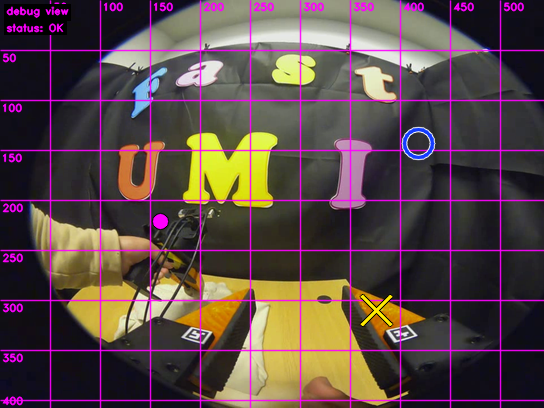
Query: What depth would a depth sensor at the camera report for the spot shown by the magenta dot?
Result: 69.6 cm.
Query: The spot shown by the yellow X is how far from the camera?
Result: 8.4 cm.
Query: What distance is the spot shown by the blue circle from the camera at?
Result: 61.3 cm.
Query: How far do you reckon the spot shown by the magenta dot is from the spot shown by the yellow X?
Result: 83.1 cm.
